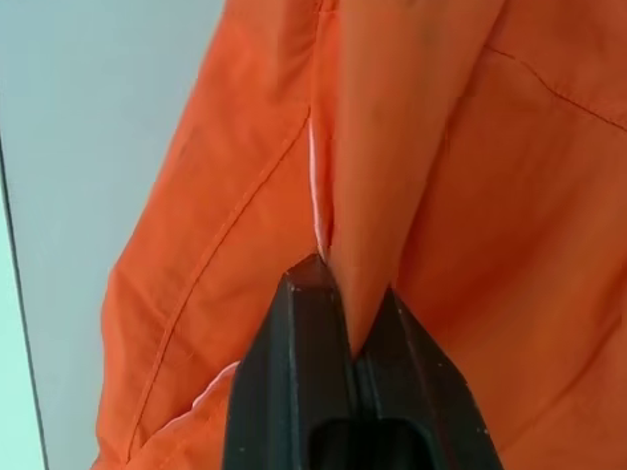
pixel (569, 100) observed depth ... 10.9 cm
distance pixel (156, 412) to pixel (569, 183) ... 9.7 cm
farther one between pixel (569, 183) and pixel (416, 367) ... pixel (569, 183)
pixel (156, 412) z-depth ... 11.0 cm
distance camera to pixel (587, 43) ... 11.1 cm
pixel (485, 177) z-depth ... 10.6 cm
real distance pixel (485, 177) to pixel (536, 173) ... 1.0 cm
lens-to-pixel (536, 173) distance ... 10.8 cm
